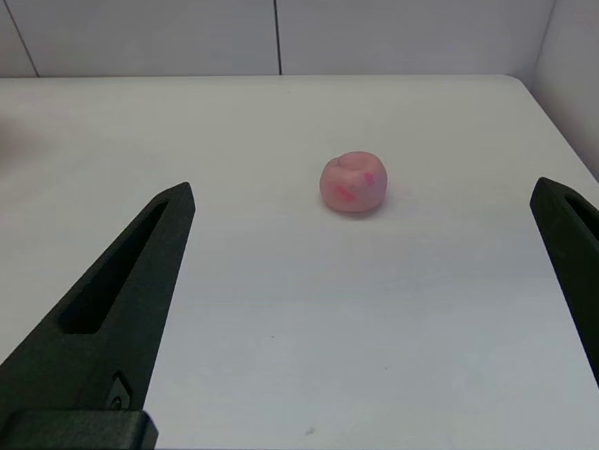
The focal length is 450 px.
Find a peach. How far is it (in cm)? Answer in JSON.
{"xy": [353, 182], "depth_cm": 39.1}
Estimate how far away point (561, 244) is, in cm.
10.7
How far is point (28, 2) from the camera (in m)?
0.623
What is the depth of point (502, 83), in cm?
63.6
